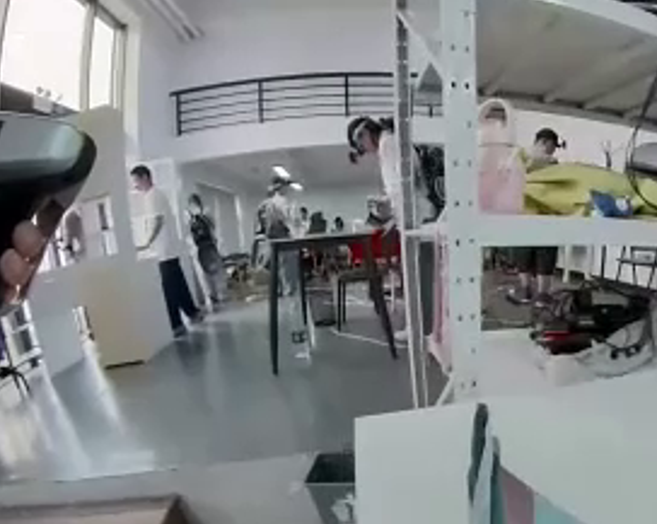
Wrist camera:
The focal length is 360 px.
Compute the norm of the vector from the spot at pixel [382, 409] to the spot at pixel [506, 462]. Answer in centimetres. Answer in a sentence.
The distance from the spot at pixel [382, 409] to the spot at pixel [506, 462] is 119.6 cm.
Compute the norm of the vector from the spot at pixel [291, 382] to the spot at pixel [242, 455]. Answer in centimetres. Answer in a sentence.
The distance from the spot at pixel [291, 382] to the spot at pixel [242, 455] is 67.5 cm.
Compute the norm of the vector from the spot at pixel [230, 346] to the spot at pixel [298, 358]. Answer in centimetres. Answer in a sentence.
The distance from the spot at pixel [230, 346] to the spot at pixel [298, 358] is 80.2 cm.
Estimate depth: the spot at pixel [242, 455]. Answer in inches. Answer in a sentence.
The spot at pixel [242, 455] has a depth from the camera of 50.4 in.
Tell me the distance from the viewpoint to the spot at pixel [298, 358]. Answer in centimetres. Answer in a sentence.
The z-distance from the camera to the spot at pixel [298, 358] is 234.9 cm.
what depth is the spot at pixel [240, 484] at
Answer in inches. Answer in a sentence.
The distance from the camera to the spot at pixel [240, 484] is 48.8 in.
